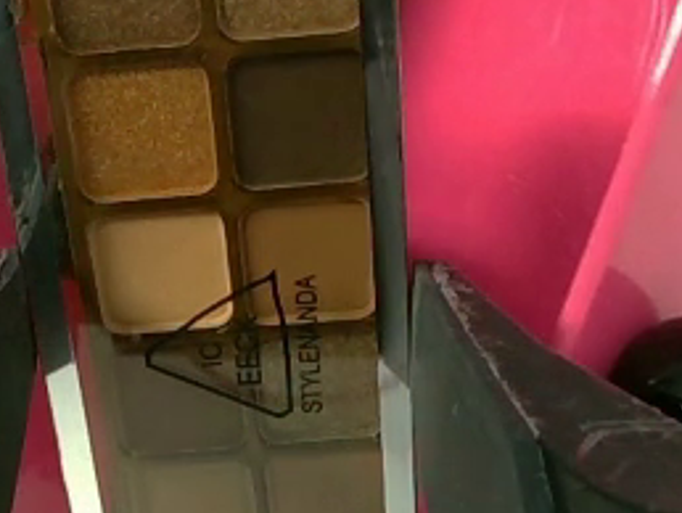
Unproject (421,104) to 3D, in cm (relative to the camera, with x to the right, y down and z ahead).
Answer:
(1.7, -3.3, 22.2)

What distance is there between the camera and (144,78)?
128mm

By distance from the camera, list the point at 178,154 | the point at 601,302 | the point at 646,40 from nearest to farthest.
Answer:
the point at 178,154 → the point at 601,302 → the point at 646,40

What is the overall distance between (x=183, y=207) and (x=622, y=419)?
0.217ft

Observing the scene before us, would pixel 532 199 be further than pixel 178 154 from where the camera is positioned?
Yes

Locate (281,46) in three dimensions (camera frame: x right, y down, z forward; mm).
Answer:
(-7, -26, 127)

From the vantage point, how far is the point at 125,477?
0.149 m

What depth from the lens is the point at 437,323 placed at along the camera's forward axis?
12.4 centimetres

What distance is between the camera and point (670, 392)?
0.156 metres

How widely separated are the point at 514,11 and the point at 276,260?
0.094 m

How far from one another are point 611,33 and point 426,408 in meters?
0.093

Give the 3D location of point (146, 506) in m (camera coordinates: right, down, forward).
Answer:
(-0.028, 0.036, 0.151)

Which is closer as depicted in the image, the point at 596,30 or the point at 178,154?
the point at 178,154

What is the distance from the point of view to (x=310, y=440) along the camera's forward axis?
5.86 inches

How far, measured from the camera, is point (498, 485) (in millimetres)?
94

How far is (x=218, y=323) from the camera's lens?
14.1cm

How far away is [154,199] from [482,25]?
0.102m

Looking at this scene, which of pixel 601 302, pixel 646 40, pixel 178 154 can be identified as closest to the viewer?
pixel 178 154

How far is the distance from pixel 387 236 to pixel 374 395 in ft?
0.077

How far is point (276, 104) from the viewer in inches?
5.13

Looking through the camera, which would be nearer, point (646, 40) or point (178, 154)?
point (178, 154)

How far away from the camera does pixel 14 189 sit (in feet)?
0.436

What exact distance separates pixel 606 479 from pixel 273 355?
0.075 meters
